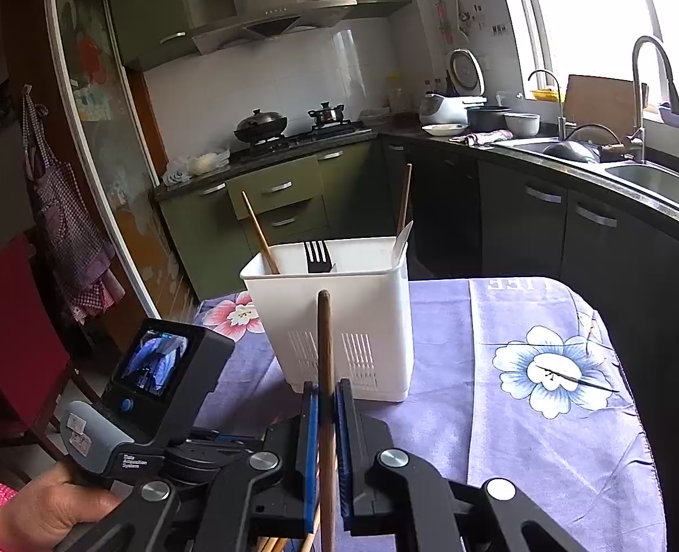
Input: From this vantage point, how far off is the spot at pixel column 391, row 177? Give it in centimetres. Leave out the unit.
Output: 187.5
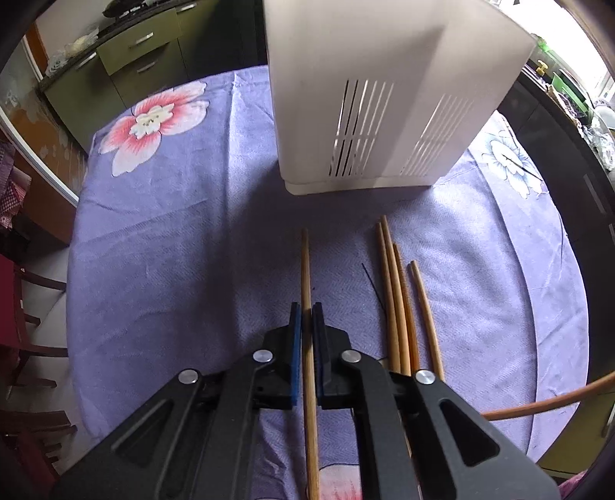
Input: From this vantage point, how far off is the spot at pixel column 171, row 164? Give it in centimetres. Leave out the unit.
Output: 18.2
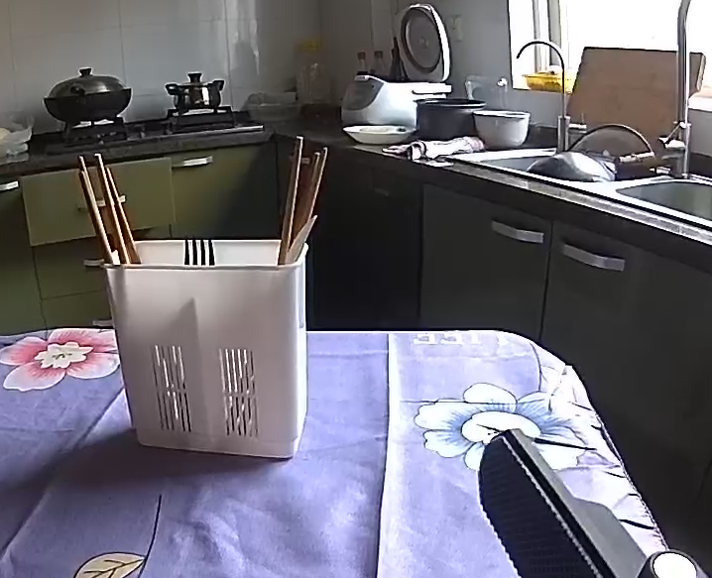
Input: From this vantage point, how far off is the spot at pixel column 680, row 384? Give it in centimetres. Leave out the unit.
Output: 80.4
